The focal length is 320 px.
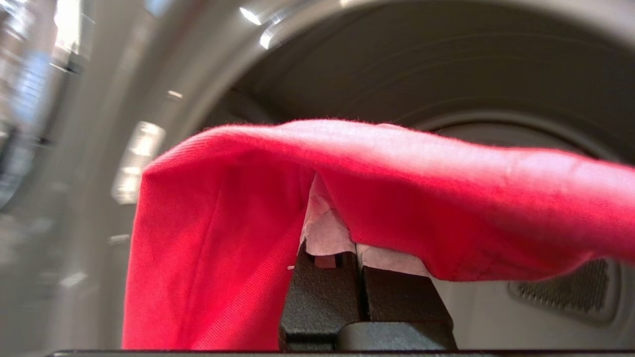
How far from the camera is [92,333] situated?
306 millimetres

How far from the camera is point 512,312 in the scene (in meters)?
0.636

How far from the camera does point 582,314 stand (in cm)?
57.0

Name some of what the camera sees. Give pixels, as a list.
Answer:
- red garment (397, 193)
- dryer drum (421, 65)

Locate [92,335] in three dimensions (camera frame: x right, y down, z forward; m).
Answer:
(-0.215, 0.149, 0.306)

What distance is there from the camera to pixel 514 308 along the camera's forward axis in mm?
634

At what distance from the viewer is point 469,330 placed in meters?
0.679

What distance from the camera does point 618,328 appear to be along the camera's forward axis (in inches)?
21.21

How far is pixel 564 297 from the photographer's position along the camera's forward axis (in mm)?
589

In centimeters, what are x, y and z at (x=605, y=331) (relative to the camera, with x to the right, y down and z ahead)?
(49.4, 26.1, 54.7)

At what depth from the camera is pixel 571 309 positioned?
581 mm
